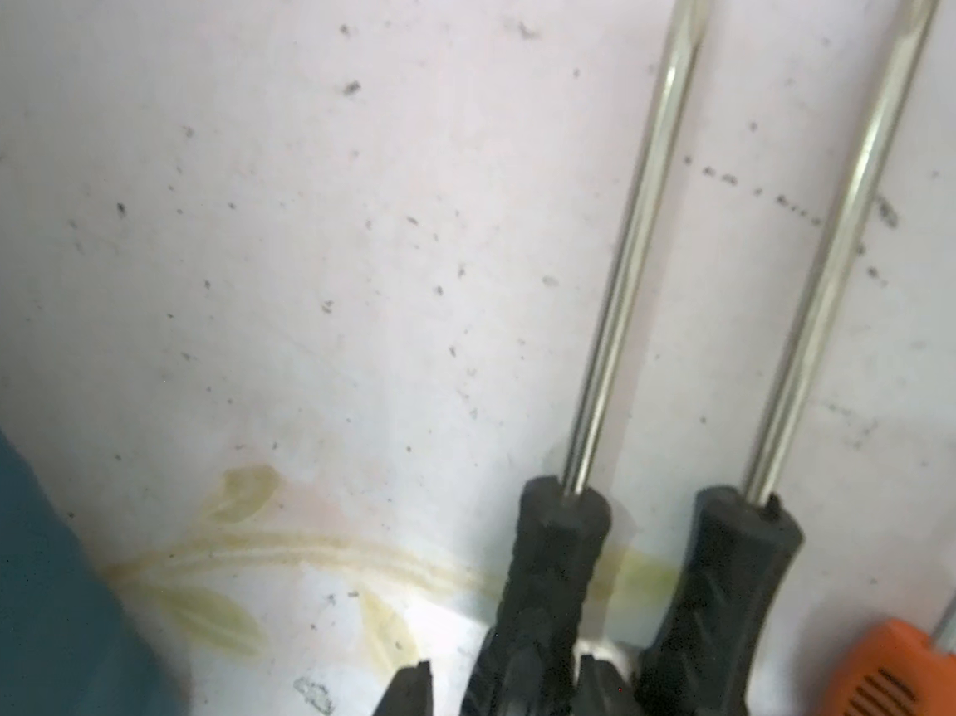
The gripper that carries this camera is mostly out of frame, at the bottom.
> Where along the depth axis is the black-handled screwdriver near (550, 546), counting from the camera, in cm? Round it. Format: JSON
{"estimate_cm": 9}
